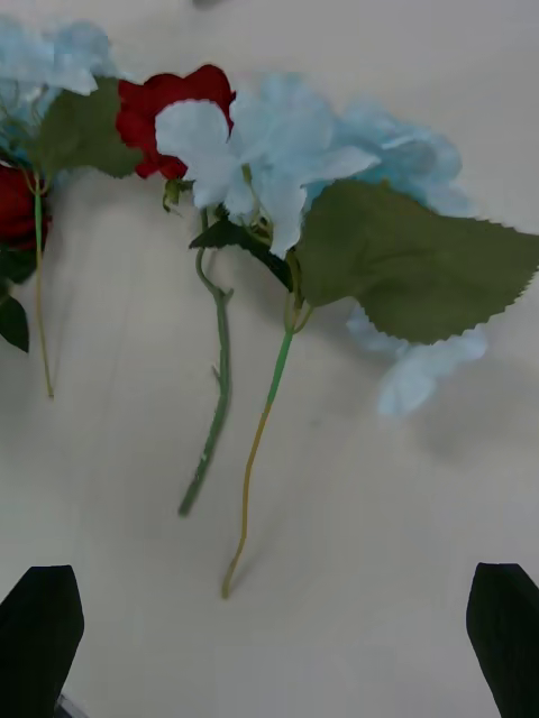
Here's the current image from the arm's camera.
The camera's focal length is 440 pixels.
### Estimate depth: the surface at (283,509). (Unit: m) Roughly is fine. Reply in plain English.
From the lens, the surface at (283,509) is about 0.28 meters away.

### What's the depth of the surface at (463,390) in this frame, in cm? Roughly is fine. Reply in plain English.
The depth of the surface at (463,390) is 24 centimeters.

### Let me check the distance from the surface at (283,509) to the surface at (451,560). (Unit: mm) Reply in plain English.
Between the surface at (283,509) and the surface at (451,560), the distance is 102 millimeters.

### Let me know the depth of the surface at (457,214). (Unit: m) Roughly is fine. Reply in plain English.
Along the camera's viewing axis, the surface at (457,214) is 0.18 meters out.

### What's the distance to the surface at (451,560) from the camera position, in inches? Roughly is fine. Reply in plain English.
The surface at (451,560) sits 9 inches from the camera.

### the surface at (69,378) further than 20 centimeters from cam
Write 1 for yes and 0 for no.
1

